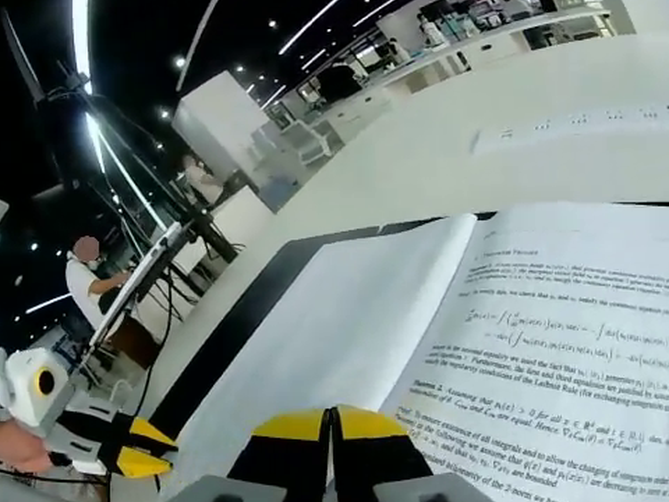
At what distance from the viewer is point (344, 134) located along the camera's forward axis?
2.73 meters

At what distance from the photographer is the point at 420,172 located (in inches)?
12.35

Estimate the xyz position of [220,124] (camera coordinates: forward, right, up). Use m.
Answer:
(3.917, -1.672, 1.939)

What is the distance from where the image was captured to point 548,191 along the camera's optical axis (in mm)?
159

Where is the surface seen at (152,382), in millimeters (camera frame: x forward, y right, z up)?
(354, -279, -195)

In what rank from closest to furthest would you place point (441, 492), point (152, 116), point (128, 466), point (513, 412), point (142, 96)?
point (441, 492) < point (513, 412) < point (128, 466) < point (142, 96) < point (152, 116)

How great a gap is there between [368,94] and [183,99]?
10.117ft

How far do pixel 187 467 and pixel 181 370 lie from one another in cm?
17.9

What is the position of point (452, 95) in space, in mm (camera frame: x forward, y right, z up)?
(532, 251, 337)

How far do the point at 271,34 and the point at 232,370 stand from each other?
5.38 meters

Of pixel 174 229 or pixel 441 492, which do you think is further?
pixel 174 229

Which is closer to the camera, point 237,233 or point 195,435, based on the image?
point 195,435

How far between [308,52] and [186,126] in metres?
2.53

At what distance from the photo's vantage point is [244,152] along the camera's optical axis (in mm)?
4050

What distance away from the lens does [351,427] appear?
85mm

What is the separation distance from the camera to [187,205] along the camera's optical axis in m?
0.54

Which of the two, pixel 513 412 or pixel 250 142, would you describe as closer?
pixel 513 412

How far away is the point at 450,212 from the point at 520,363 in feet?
0.48

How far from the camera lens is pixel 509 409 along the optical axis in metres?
0.08

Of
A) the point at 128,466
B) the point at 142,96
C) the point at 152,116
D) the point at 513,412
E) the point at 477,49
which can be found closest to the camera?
the point at 513,412

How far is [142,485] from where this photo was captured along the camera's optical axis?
0.17m

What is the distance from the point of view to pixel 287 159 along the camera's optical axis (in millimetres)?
3536

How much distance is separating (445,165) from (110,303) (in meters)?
0.73
